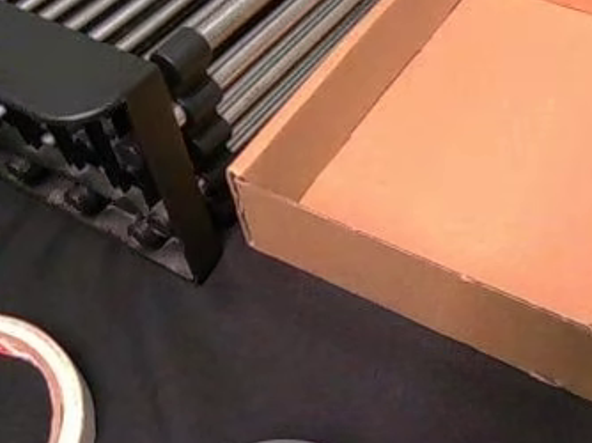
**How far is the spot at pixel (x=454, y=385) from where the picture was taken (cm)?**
21.7 cm

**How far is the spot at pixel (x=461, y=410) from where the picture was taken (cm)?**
21.1 cm

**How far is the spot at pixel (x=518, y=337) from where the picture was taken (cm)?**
20.6 cm

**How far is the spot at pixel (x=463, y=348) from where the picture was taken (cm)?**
22.6 cm

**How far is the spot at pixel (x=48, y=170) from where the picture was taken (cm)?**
29.3 cm

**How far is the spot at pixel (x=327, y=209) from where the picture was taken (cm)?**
27.2 cm

